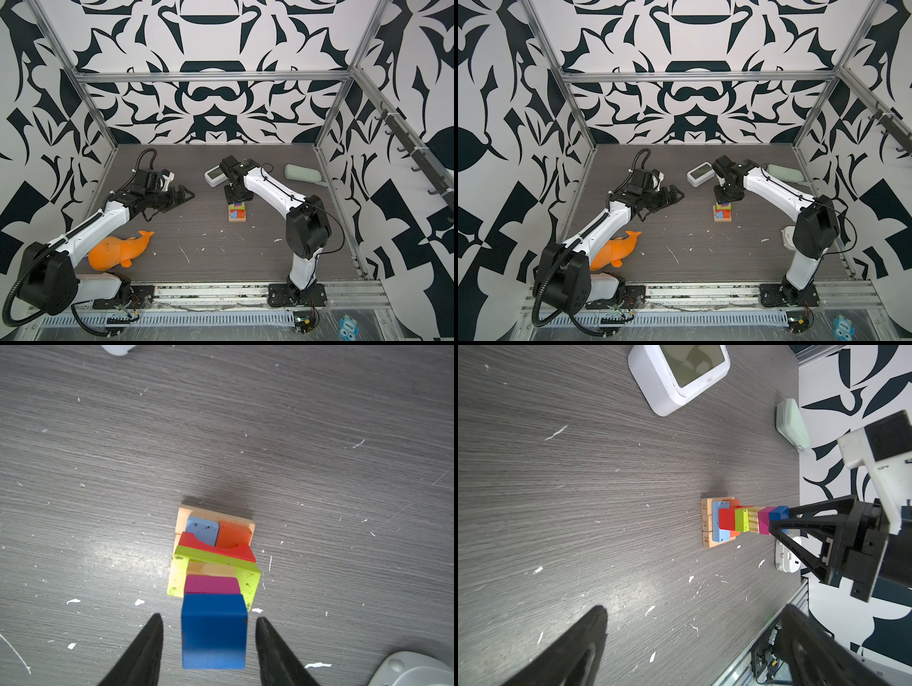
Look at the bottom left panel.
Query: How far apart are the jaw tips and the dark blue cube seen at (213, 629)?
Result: It measures 1 cm.
